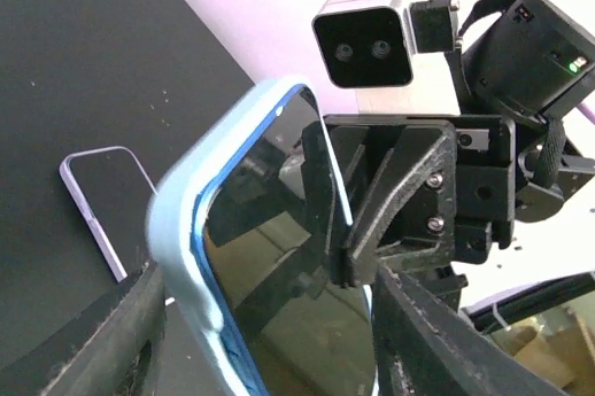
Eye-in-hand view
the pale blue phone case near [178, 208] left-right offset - 1.8 centimeters to the left.
